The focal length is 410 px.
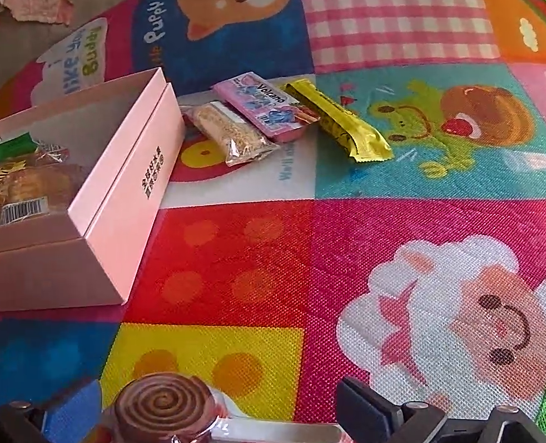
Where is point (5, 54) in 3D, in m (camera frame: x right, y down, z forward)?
(-0.861, -0.606, 1.112)

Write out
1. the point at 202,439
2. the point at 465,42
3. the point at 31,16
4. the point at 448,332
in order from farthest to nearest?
1. the point at 31,16
2. the point at 465,42
3. the point at 448,332
4. the point at 202,439

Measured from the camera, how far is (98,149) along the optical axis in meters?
0.37

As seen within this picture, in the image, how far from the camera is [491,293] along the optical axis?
0.622ft

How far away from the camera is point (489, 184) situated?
0.25m

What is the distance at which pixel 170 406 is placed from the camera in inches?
4.72

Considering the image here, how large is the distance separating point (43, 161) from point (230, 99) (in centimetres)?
17.4

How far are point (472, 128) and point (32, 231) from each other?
1.031ft

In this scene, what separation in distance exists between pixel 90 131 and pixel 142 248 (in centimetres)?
17.3

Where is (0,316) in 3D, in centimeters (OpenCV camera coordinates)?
(-18.3, 6.0, 23.1)

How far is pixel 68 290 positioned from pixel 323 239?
14.9cm

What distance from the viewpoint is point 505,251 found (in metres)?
0.21

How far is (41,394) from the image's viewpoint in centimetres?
18.1

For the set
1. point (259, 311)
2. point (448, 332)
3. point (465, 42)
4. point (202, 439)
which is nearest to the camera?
point (202, 439)

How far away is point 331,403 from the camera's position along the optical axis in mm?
162

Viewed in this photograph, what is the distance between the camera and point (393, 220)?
0.24 metres

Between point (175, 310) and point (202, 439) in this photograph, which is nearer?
point (202, 439)

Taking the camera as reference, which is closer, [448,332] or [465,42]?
[448,332]

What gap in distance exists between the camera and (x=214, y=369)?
0.18 m

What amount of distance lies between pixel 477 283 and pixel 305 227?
10.4 centimetres

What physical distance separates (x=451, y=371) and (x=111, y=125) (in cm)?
33.1

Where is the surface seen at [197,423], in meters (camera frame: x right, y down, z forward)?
(-0.022, 0.061, 0.114)

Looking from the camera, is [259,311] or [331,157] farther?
[331,157]
